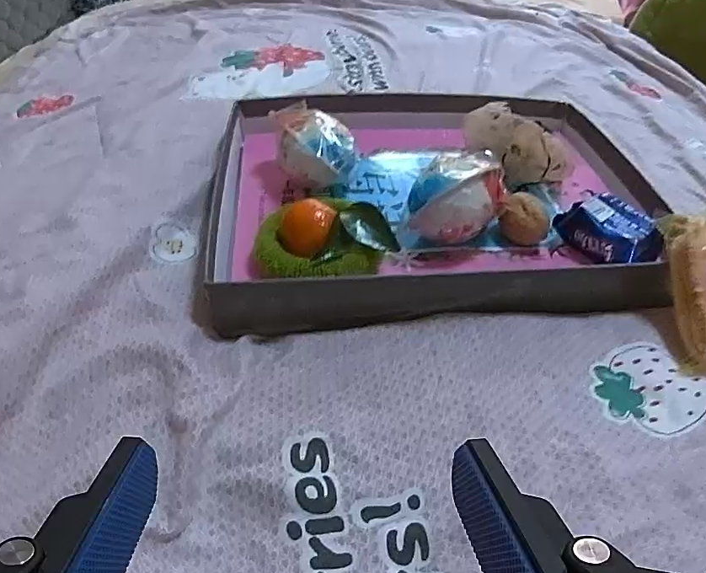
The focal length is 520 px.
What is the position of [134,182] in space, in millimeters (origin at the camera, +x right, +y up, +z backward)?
(-161, 79, -358)

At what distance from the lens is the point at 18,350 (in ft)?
0.763

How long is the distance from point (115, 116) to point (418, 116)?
284 mm

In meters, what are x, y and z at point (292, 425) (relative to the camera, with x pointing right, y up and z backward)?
(-0.026, -0.060, -0.219)

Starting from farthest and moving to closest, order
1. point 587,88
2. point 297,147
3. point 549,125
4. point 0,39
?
point 0,39
point 587,88
point 549,125
point 297,147

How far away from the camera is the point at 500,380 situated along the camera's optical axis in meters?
0.239

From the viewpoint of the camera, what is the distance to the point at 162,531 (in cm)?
17.6

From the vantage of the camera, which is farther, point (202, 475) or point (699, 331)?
point (699, 331)

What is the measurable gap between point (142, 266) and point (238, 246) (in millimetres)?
59

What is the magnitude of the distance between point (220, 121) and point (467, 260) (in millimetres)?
258

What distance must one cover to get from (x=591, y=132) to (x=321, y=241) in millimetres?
282

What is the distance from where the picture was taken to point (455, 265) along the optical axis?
30.1 centimetres

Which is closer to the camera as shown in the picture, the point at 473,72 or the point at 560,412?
the point at 560,412

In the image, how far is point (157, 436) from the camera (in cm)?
20.6

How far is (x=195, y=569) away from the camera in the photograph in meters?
0.167

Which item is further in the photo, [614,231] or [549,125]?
[549,125]

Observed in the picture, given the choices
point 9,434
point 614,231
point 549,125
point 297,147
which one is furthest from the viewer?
point 549,125

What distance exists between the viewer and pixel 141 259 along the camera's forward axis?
289 mm

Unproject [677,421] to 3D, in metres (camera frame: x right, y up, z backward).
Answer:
(0.162, -0.064, -0.214)

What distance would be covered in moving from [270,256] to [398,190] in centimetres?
12.3

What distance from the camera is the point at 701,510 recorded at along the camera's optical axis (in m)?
0.176

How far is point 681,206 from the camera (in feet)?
1.217

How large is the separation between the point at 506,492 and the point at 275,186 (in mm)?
300
